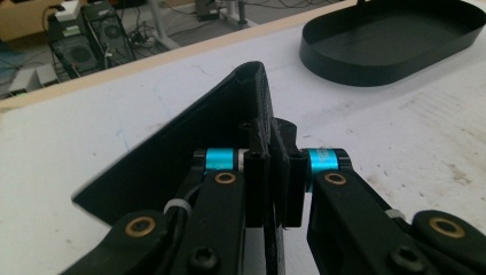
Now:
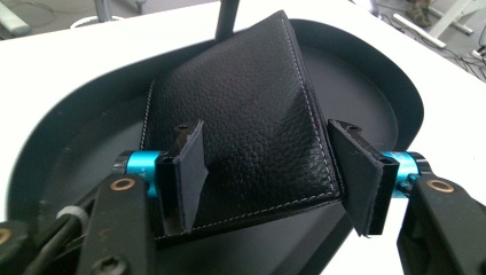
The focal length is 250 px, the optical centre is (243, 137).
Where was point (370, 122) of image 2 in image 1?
[452, 38]
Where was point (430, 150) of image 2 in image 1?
out of view
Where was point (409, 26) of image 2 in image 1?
out of view
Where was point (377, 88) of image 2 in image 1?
[460, 23]
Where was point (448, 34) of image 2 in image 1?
out of view
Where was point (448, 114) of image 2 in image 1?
out of view
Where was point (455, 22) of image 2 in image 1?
out of view
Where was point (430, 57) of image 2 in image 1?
out of view
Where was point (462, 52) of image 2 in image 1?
out of view
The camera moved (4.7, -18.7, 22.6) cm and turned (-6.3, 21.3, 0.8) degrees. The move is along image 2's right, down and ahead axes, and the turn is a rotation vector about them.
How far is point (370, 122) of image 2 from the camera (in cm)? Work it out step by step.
Match in image 1: (452, 38)
Lens distortion: small
Corrected for the turn = (452, 38) rotated by (6.3, -21.3, -0.8) degrees = (331, 26)
Shift in y = 26 - 122 = -96 px
Pixels from centre = 26 - 137 = -111 px
Depth = (focal length · move down - pixels from centre · move ahead) / shift = (250 · (-18.7) - (-111) · 22.6) / (-96) = (-4675 - (-2508.6)) / (-96) = -2166.4 / (-96) = 22.6 cm
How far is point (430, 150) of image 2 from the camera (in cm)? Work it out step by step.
Match in image 1: out of view, so can't triangulate
Estimated depth ≈ 21.8 cm
